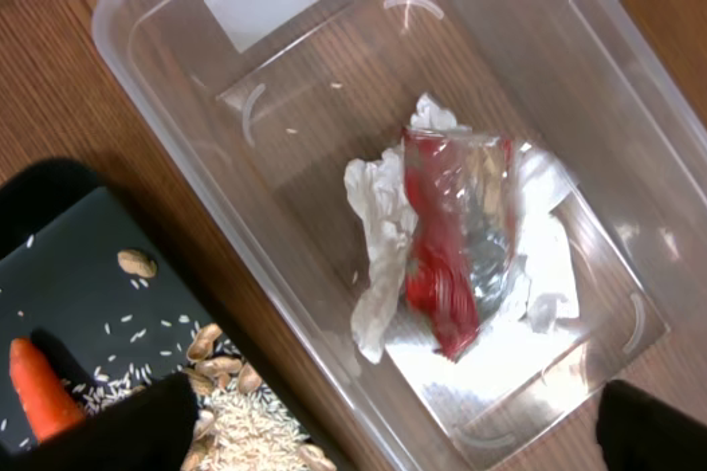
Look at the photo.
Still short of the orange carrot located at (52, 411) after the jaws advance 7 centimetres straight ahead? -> Yes.
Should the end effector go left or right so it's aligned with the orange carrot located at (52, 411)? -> left
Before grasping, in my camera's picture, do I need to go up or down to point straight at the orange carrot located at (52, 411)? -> down
